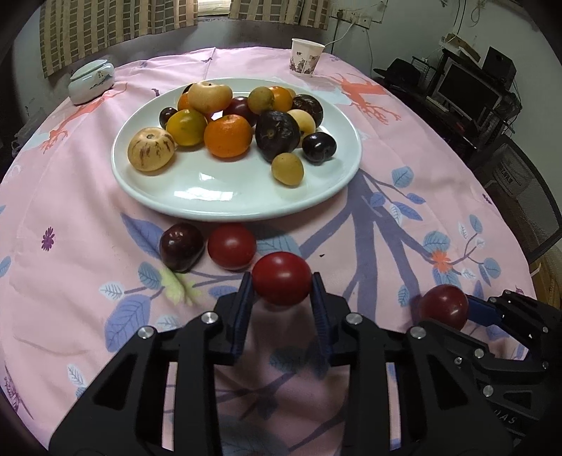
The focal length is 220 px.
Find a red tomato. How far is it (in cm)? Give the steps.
Pixel: (282, 277)
Edges: (252, 279), (312, 279)
Span in pixels = 312 - 252 = 60 px
Physical span ≈ 3.1 cm
Distance from the camera = focal length × physical span / span in pixels = 220 × 3.1 / 60 = 11.4 cm
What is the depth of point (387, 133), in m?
0.279
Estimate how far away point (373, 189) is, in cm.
20.8
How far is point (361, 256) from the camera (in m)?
0.160
